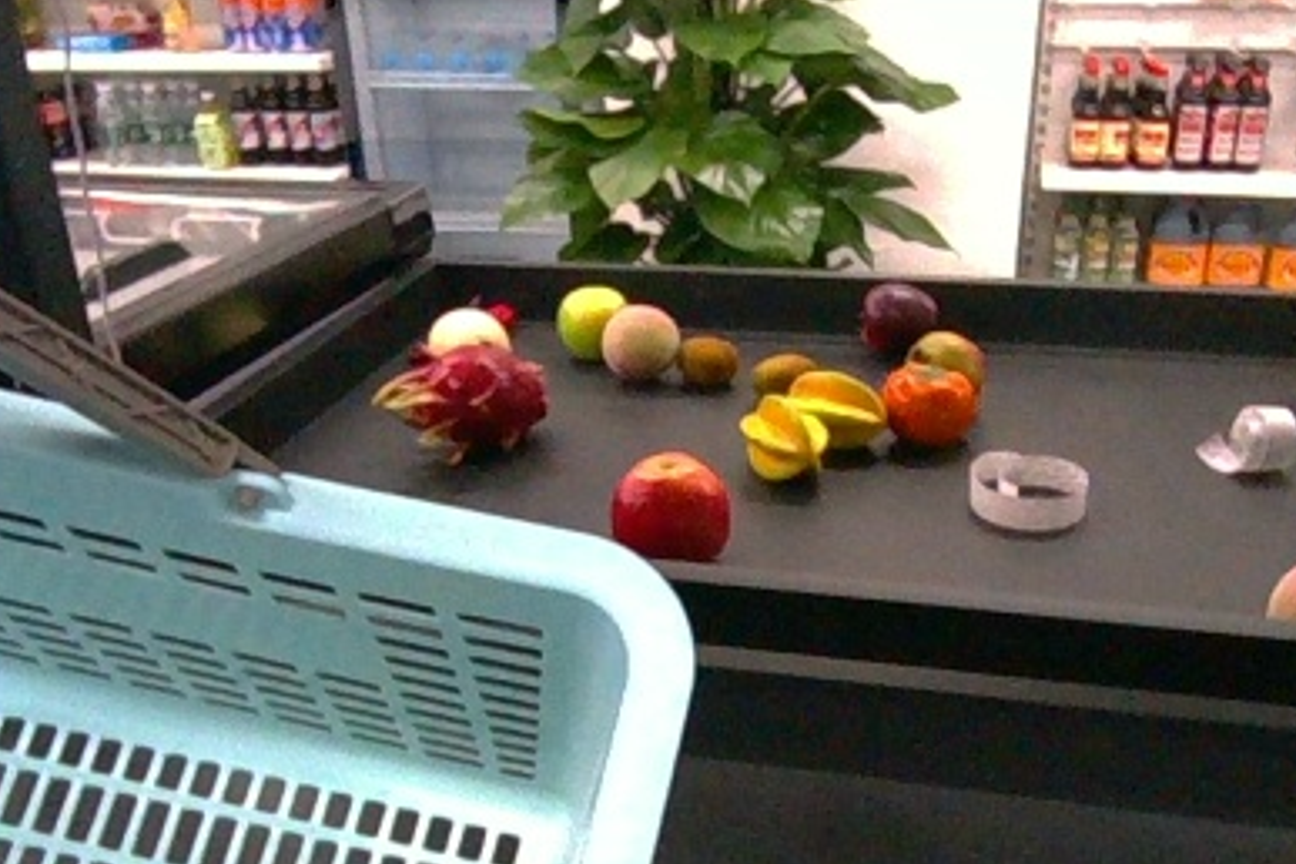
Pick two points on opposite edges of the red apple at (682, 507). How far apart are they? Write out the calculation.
Actual size ≈ 9.3 cm
Edge pixels: (611, 507), (728, 507)
Size in the image = 728 − 611 = 117 px
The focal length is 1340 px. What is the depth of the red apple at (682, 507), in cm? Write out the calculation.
Distance = focal length × actual size ÷ size in the image = 1340 × 9.3 ÷ 117 = 106.5 cm
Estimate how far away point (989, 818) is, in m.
0.769
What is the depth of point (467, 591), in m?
0.381
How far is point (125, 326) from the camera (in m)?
1.164
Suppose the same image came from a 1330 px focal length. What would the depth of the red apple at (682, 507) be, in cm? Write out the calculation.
Distance = focal length × actual size ÷ size in the image = 1330 × 9.3 ÷ 117 = 105.7 cm
